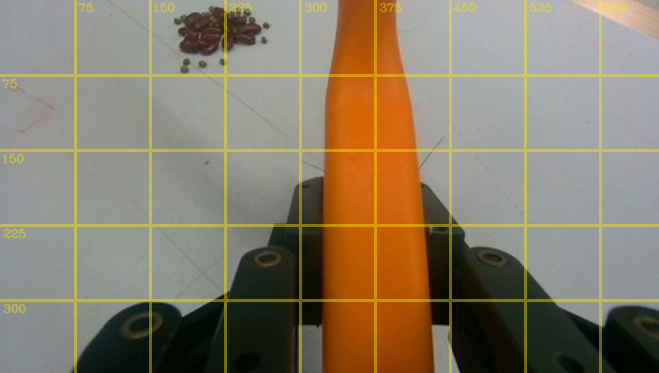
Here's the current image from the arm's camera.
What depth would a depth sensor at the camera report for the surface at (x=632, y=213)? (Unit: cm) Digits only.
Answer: 21.0
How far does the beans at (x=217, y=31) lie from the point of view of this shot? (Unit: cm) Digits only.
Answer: 25.5
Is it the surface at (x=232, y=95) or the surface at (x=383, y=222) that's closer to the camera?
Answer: surface at (x=383, y=222)
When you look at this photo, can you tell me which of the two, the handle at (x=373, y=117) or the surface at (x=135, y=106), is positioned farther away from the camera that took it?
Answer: surface at (x=135, y=106)
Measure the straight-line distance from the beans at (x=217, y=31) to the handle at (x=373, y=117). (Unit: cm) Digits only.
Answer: 21.6
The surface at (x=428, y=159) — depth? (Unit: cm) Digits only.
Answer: 21.8
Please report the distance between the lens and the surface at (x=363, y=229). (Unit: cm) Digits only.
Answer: 7.7
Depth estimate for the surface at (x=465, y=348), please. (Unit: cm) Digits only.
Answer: 7.0
